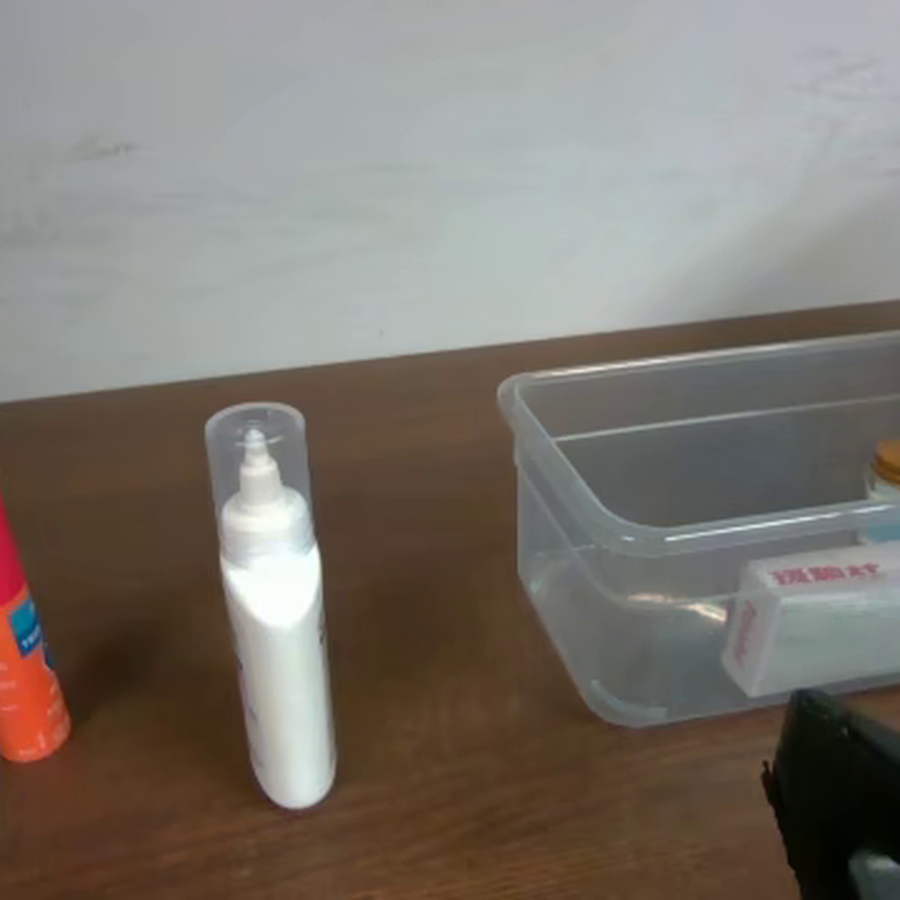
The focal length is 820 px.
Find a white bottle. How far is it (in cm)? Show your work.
Location: (268, 536)
Endpoints: (231, 612), (320, 602)
Size in pixels = √((320 − 231)² + (612 − 602)²) = 90 px
Physical size ≈ 2.7 cm
Distance from the camera = focal length × physical size ÷ size in pixels = 820 × 2.7 ÷ 90 = 24.6 cm
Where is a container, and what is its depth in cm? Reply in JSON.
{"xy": [691, 453], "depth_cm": 39.5}
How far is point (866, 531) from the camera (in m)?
0.273
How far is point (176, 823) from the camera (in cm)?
28.7
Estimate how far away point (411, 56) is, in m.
0.549
